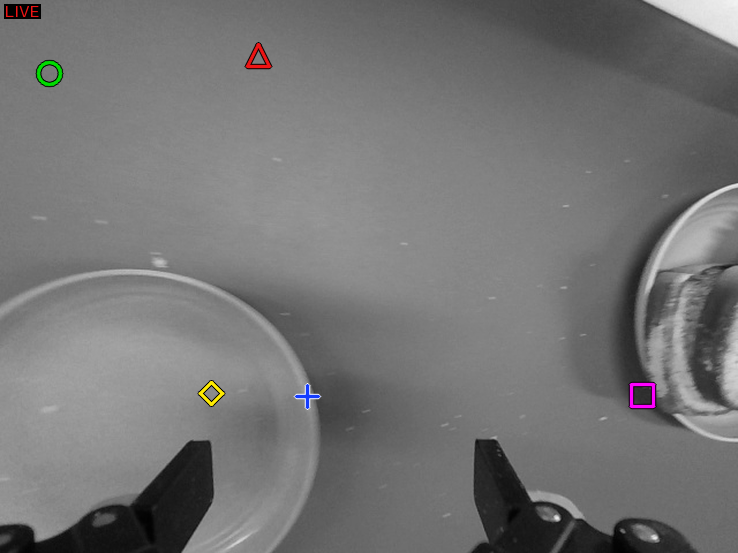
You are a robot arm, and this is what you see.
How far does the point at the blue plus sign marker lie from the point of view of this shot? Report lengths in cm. 26.3
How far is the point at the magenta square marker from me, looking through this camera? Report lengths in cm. 35.5
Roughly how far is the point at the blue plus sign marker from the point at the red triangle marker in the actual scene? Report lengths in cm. 20.8
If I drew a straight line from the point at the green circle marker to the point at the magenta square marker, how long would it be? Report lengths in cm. 45.9
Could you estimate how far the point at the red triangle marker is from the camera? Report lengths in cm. 27.0
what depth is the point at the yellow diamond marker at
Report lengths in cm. 26.8
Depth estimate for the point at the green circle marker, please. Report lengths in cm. 24.5
